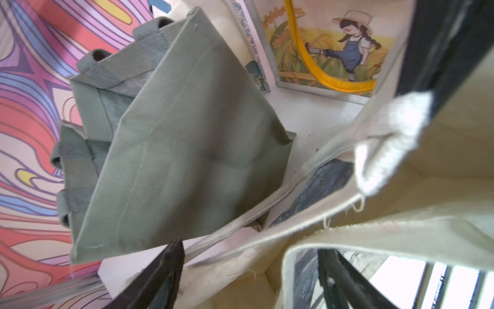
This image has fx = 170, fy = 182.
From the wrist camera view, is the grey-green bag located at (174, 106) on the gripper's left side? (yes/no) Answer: yes
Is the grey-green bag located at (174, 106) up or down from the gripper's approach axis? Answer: Shift up.
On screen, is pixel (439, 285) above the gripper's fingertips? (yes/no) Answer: No.
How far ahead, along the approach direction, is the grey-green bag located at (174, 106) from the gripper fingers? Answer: About 98 millimeters, forward only.
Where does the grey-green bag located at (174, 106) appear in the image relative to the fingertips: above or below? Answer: The grey-green bag located at (174, 106) appears above the fingertips in the image.
